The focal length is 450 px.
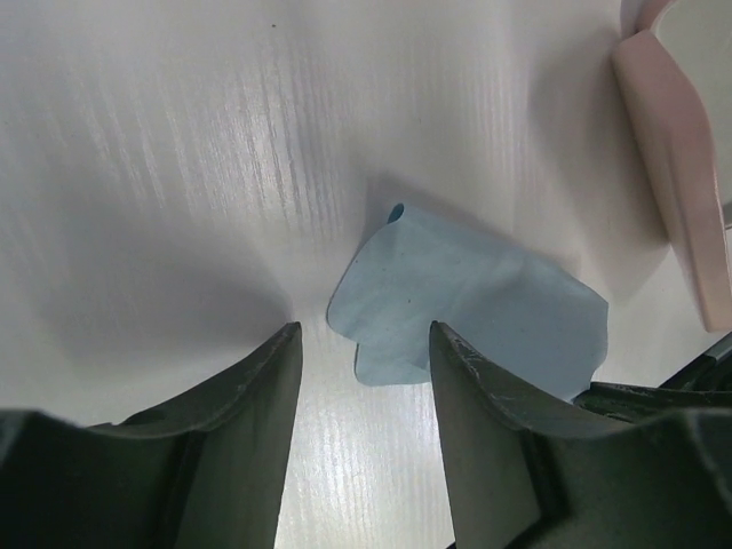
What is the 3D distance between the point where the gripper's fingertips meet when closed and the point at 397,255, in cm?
3.3

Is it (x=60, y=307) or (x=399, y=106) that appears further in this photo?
(x=399, y=106)

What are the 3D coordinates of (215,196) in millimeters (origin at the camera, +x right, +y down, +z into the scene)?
(-42, -22, 124)

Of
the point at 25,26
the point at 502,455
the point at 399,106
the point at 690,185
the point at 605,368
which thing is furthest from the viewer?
the point at 605,368

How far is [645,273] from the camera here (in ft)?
0.917

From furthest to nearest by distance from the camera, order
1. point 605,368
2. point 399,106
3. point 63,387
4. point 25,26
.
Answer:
point 605,368
point 399,106
point 63,387
point 25,26

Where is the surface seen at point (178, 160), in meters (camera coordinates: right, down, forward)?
(-0.049, -0.030, 0.116)

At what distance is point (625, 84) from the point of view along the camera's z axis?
0.628ft

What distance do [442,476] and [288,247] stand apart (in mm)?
156

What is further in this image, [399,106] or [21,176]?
[399,106]

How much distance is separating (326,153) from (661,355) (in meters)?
0.327

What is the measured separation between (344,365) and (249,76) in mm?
104

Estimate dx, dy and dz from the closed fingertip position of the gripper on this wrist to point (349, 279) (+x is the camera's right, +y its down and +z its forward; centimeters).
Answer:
(-0.4, -1.6, 0.8)

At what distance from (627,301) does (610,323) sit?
19mm

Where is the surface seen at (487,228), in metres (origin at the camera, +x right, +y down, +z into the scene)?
(0.052, -0.020, 0.188)

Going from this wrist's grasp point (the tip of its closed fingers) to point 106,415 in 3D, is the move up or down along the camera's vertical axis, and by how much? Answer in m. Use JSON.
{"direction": "down", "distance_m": 0.022}

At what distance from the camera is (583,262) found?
237mm

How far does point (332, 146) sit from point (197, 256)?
5.3 centimetres

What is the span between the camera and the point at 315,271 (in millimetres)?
149

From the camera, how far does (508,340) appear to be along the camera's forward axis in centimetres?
20.3

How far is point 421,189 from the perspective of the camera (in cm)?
16.3

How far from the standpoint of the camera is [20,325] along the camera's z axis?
109mm

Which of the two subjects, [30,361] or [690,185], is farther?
[690,185]

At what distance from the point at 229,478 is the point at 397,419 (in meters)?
0.132

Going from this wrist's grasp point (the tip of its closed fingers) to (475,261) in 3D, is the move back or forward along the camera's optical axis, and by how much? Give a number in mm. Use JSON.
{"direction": "forward", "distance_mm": 39}

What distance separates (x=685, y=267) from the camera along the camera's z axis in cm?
21.7

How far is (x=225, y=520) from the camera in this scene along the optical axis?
0.071 m
